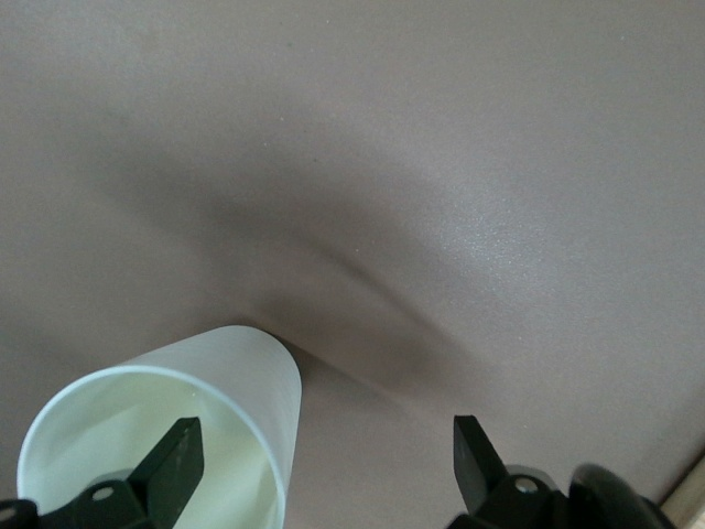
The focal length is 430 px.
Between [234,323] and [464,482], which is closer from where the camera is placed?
[464,482]

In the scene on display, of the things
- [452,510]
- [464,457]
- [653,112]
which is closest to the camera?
[464,457]

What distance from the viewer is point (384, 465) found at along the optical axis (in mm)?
194

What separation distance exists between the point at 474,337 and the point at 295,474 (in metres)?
0.104

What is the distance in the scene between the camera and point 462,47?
0.172m

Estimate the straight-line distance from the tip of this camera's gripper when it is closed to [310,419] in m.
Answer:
0.033

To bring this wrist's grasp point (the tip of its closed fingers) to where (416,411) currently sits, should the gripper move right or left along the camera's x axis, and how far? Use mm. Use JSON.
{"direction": "right", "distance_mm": 38}

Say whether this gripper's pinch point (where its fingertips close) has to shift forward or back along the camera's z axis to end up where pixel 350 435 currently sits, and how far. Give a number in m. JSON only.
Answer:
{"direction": "forward", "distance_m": 0.030}

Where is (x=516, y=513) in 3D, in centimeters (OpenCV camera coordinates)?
(3.5, 5.4, 9.3)

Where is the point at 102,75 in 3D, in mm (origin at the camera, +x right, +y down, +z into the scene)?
(-108, -82, 182)

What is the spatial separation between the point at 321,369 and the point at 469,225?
9.1 centimetres

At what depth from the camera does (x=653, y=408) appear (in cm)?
18.3

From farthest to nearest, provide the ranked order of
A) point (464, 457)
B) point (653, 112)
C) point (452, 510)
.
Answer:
point (452, 510) > point (653, 112) > point (464, 457)

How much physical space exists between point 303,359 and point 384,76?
0.126 meters

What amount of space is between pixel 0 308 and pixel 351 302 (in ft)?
0.537

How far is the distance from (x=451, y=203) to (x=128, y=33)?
15.4 centimetres

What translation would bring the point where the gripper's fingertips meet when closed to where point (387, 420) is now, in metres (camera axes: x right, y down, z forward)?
(0.025, 0.010, 0.028)

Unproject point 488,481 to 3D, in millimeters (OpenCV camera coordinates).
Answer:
(35, 57, 112)

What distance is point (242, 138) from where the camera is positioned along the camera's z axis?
0.594 feet

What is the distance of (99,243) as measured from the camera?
0.190 m

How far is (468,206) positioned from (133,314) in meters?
0.156

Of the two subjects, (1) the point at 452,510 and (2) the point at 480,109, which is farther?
(1) the point at 452,510

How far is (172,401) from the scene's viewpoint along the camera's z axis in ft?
0.618

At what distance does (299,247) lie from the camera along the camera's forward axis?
0.185m

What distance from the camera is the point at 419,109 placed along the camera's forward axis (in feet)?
0.575

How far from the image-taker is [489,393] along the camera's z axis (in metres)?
0.187

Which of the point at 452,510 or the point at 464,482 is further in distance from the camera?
the point at 452,510
